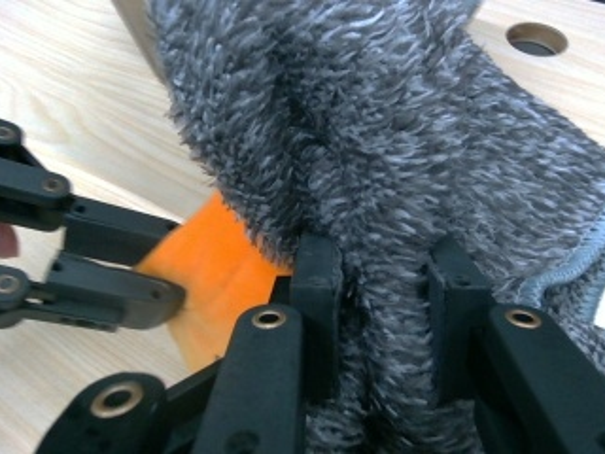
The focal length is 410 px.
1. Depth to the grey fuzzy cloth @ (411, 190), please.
Its depth is about 8.2cm.
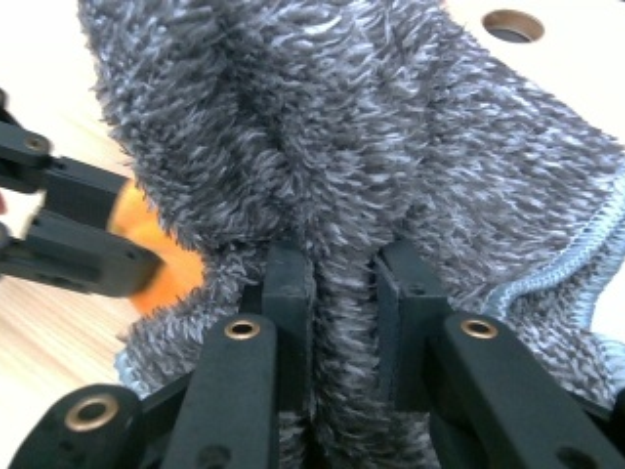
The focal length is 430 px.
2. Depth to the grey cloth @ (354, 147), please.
Its depth is about 8.5cm.
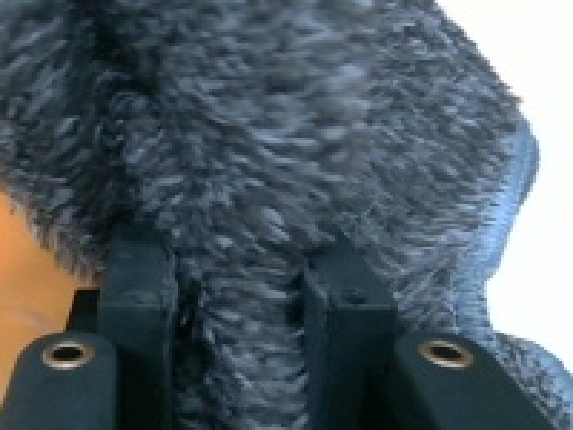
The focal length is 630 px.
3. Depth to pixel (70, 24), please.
Its depth is about 7.8cm.
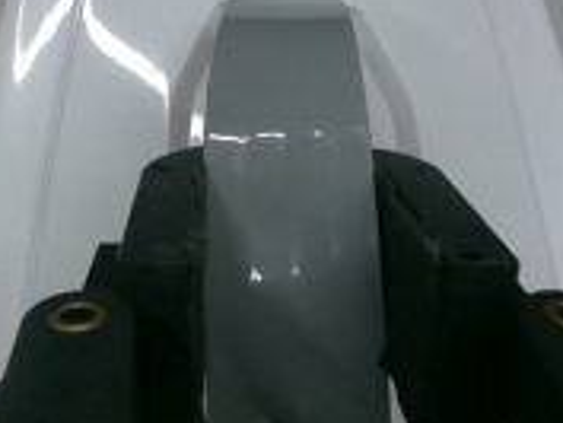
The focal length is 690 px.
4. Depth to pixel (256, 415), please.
Its depth is about 9.5cm.
